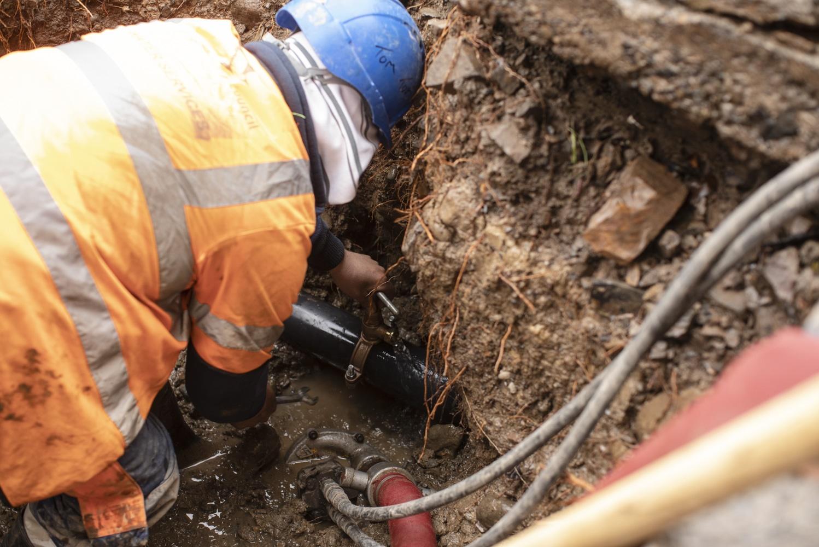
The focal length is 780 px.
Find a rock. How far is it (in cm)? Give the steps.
Pixel: (635, 210)
Edge pixels: (600, 254), (667, 170)
Size in pixels = √((667 - 600)² + (254 - 170)²) = 107 px
Physical size ≈ 19.0 cm
Depth = focal length × physical size / size in pixels = 780 × 19.0 / 107 = 138.5 cm
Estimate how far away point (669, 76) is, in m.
1.233
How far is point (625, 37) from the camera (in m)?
1.261
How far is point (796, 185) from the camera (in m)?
1.031
